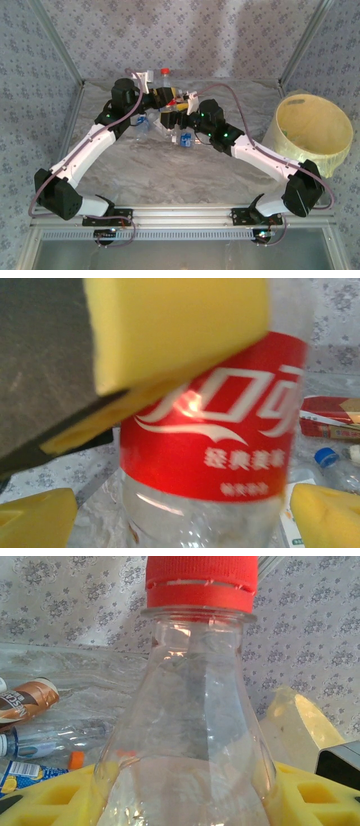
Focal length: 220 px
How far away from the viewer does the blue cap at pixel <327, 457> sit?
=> Approximately 13.1 inches
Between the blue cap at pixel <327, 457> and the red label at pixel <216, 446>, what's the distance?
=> Approximately 14.2 inches
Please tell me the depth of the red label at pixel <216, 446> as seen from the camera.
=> Approximately 2.1 inches
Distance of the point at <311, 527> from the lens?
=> Approximately 3.2 inches
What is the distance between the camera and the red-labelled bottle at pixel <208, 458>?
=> Approximately 2.1 inches
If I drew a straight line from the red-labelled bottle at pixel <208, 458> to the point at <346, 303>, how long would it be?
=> Approximately 20.3 inches
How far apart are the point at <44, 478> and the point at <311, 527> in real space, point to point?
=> Approximately 26.2 inches
